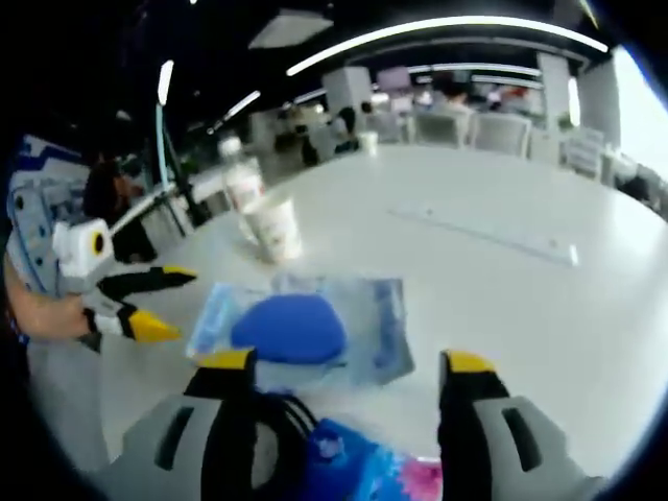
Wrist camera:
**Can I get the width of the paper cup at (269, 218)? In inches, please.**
Approximately 2.3 in

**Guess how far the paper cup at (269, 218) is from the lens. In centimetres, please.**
Approximately 24.9 cm

